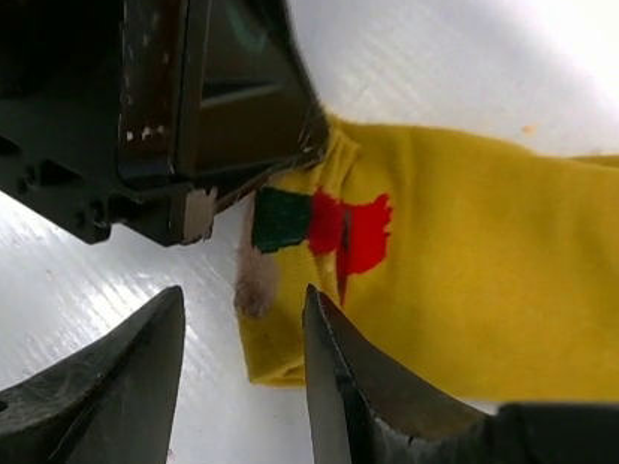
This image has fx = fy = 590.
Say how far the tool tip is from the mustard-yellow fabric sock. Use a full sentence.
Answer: Measured at the fingertips, my distance to the mustard-yellow fabric sock is 8.3 centimetres.
